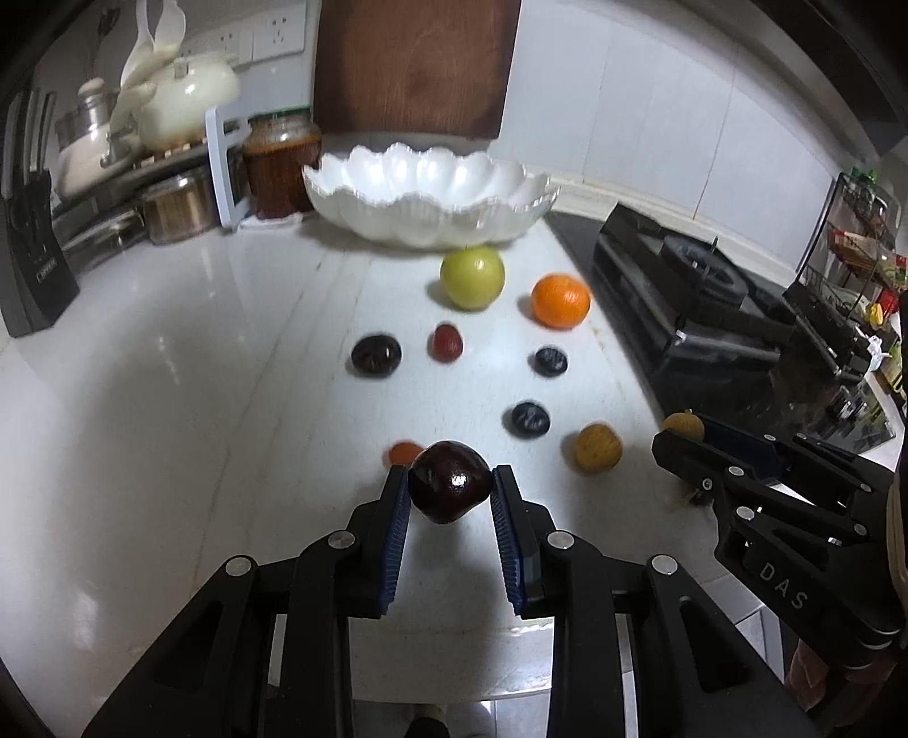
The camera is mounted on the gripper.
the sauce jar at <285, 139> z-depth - 29 centimetres
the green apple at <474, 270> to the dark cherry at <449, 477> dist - 17 centimetres
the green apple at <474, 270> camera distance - 23 centimetres
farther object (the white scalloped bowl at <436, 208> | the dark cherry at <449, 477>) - the white scalloped bowl
